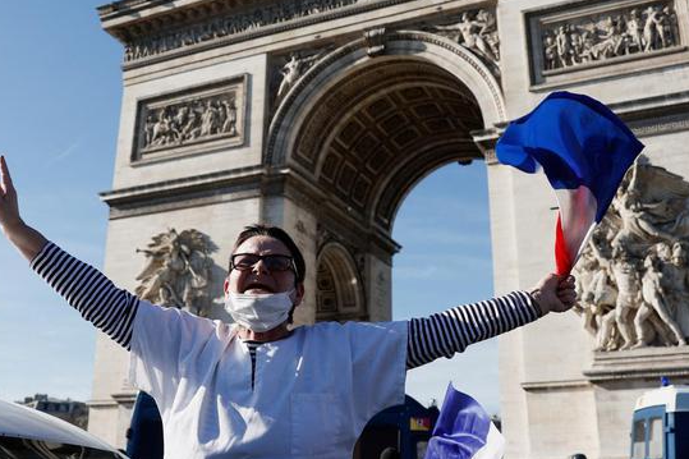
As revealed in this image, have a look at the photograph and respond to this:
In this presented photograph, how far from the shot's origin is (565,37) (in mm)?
14830

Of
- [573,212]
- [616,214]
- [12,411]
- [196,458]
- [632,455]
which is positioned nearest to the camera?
[12,411]

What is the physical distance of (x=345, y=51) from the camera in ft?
56.0

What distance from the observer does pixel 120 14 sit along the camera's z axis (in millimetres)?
19484

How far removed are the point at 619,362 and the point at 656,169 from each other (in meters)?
3.50

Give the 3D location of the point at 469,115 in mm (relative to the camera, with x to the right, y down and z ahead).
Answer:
(3394, -3091, 19446)

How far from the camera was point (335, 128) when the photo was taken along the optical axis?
1817cm

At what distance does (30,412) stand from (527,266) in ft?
41.6

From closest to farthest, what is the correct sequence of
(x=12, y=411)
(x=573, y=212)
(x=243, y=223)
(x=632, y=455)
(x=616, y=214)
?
1. (x=12, y=411)
2. (x=573, y=212)
3. (x=632, y=455)
4. (x=616, y=214)
5. (x=243, y=223)

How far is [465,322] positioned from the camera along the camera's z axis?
71.0 inches

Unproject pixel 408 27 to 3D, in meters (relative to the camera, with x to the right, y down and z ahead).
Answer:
(1.48, -4.68, 16.49)

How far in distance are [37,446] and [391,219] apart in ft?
70.2

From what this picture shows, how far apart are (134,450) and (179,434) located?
21.2 ft

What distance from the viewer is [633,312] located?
12.2 metres

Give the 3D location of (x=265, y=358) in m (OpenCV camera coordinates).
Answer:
(-0.19, 0.31, 1.76)

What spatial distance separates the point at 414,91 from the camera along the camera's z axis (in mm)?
18383

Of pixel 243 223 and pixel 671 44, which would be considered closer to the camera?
pixel 671 44

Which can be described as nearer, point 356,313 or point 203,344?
point 203,344

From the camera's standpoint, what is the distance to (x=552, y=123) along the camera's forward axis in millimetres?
2091

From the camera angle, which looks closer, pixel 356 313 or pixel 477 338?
pixel 477 338

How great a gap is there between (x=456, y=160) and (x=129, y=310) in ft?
68.3

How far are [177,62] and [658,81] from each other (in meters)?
11.8

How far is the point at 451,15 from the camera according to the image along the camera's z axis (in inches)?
637
